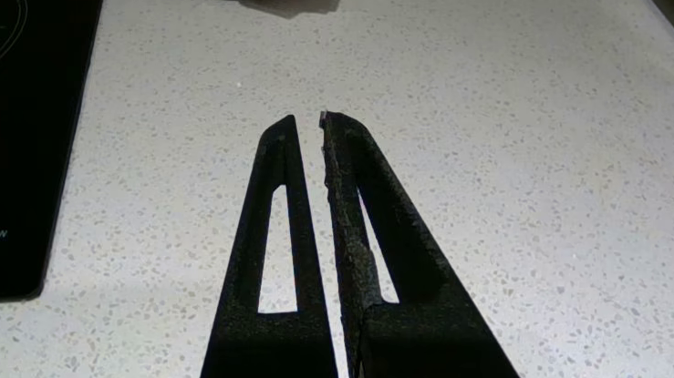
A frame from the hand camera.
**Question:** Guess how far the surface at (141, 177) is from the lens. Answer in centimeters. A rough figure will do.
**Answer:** It's about 37 cm away.

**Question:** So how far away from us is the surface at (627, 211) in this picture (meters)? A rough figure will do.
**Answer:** The surface at (627, 211) sits about 0.38 m away.

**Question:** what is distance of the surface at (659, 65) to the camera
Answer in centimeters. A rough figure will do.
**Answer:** 46 cm, roughly.

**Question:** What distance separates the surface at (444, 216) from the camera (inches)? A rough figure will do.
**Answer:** 14 in from the camera.

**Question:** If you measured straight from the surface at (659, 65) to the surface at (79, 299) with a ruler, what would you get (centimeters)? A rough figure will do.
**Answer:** Roughly 44 cm in a straight line.

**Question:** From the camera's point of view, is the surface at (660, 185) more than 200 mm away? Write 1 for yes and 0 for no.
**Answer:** 1

